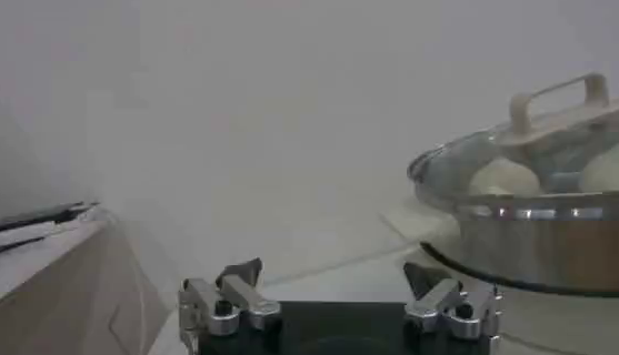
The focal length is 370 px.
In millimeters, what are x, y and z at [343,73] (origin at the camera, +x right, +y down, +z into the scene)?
(47, -142, 499)

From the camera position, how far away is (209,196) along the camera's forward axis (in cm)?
51.2

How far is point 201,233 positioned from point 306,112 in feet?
0.737

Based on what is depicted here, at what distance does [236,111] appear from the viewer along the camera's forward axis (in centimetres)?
49.1

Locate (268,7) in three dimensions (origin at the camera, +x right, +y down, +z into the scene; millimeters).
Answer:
(-51, -214, 459)

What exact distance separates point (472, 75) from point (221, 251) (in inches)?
16.75

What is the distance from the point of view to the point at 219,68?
0.471 metres

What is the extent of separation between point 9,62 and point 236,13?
0.275 m

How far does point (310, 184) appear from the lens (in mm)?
527

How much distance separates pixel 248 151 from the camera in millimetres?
509

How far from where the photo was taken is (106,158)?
479mm

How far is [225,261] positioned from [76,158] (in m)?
0.238

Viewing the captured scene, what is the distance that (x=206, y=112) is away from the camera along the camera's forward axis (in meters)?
0.482

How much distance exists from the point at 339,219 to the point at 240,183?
0.151 meters

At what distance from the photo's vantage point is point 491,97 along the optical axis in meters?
0.501

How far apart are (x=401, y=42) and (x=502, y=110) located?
0.570ft

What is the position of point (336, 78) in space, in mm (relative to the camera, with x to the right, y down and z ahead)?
(37, -136, 500)

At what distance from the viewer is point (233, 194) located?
1.693 feet
